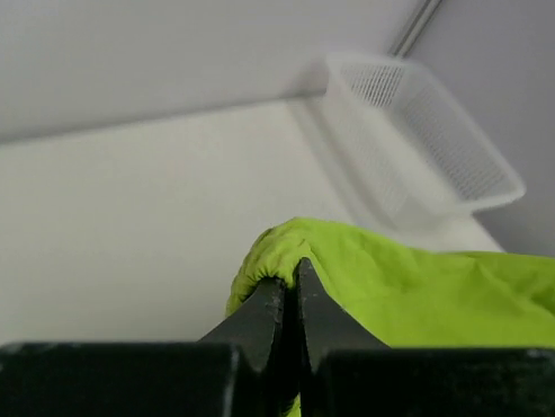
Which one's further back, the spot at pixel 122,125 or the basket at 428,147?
The basket at 428,147.
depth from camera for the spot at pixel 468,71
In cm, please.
79.9 centimeters.
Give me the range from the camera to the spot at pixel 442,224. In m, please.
0.742 meters.
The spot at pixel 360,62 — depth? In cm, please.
79.5 centimeters.
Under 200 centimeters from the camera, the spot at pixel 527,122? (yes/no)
Yes.
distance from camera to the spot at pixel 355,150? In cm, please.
73.3 centimeters.
